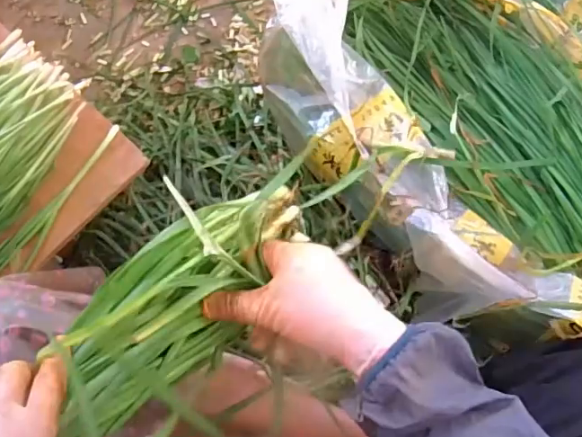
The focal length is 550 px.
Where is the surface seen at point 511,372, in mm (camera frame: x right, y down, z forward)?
(212, 133, 478)

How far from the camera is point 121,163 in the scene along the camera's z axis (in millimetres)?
533

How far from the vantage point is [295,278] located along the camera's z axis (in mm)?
354

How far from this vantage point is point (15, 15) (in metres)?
0.889

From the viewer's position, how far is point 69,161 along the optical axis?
531 millimetres

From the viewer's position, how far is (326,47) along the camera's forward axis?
51.1 cm

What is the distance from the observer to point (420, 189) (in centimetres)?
49.9

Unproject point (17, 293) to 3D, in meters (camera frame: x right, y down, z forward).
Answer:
(-0.219, 0.055, 0.402)

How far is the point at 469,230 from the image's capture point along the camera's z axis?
0.519 metres

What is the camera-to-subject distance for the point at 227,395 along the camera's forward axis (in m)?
0.414

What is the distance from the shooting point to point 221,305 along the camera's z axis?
1.198 ft
